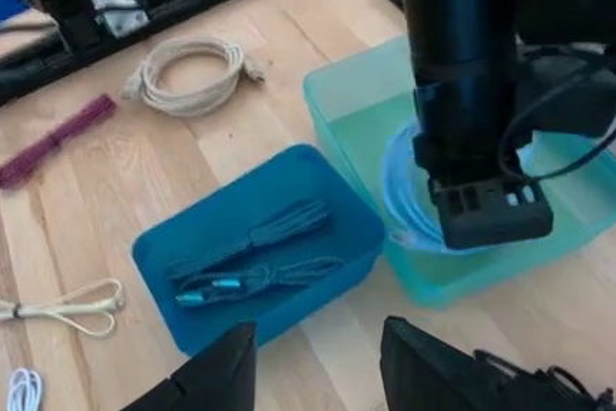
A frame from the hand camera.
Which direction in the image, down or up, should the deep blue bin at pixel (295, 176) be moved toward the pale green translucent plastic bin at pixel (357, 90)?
Up
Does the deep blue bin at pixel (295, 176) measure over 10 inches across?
No
